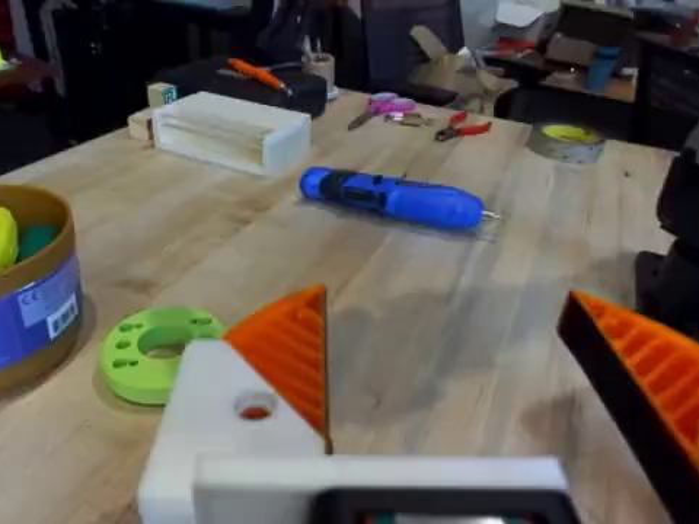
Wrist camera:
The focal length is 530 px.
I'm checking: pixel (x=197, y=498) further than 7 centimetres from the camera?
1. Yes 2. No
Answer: 1.
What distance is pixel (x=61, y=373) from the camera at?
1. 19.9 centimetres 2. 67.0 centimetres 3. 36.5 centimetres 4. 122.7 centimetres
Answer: 3.
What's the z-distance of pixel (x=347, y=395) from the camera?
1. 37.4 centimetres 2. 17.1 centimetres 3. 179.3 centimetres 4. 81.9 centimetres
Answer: 1.
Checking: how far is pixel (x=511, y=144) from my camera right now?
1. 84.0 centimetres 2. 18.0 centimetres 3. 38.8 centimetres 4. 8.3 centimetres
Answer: 1.
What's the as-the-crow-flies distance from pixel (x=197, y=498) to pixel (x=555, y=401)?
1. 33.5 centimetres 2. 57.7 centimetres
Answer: 1.
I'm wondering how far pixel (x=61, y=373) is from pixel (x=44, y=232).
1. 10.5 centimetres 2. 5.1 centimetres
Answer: 1.
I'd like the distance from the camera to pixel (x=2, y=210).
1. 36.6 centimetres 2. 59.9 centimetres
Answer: 1.
